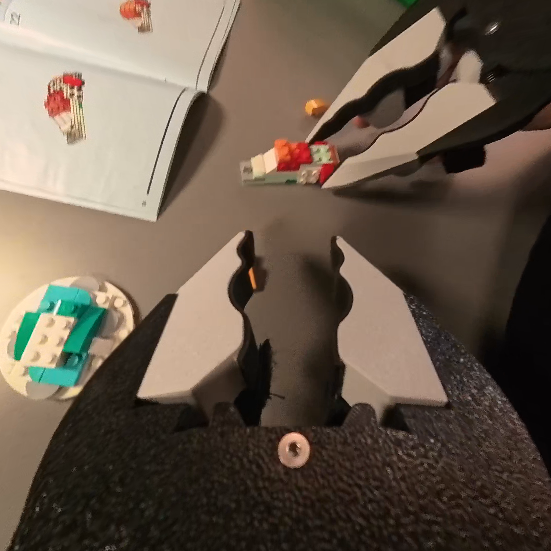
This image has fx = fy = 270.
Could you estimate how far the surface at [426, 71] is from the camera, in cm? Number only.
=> 15.0
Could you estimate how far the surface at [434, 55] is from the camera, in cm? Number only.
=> 14.0
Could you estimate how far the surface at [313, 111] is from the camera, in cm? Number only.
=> 21.1
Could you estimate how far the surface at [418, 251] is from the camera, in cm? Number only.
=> 19.0
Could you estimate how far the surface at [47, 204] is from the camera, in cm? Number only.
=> 17.7
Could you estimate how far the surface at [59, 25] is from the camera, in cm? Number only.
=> 21.0
